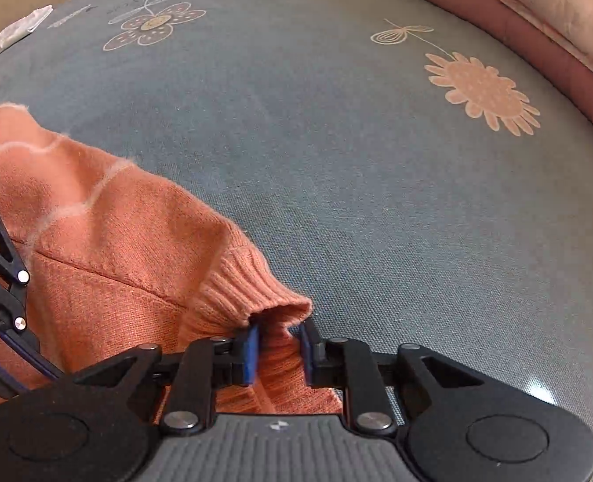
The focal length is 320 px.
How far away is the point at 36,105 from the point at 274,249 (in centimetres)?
38.8

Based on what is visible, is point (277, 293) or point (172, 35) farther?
point (172, 35)

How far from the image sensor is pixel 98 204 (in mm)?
197

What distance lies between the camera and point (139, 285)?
5.94 inches

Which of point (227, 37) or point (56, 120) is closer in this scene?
point (56, 120)

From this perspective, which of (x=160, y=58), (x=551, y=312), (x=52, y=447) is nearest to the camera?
(x=52, y=447)

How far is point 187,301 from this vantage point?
0.147 m

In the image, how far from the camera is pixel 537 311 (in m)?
0.166

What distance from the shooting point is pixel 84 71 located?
331mm

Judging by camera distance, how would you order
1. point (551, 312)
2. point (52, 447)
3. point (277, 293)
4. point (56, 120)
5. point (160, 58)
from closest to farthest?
1. point (52, 447)
2. point (277, 293)
3. point (551, 312)
4. point (56, 120)
5. point (160, 58)

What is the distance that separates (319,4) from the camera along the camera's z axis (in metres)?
0.403

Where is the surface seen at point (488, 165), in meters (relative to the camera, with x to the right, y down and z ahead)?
(0.156, -0.061, 0.229)

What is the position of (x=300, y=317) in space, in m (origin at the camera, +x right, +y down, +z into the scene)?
(0.002, 0.032, 0.135)

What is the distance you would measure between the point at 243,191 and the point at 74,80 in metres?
0.330

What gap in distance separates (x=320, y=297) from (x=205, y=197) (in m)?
0.101

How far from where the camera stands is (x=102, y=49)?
364 mm

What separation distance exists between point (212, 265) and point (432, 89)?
26.9cm

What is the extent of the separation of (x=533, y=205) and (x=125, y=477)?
28.4cm

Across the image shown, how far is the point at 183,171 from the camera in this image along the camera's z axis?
0.223m

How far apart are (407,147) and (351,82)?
0.306 ft

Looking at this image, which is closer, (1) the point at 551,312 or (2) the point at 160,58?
(1) the point at 551,312

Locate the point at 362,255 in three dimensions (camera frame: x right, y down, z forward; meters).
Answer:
(0.038, 0.008, 0.187)

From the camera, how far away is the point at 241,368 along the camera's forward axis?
94 mm
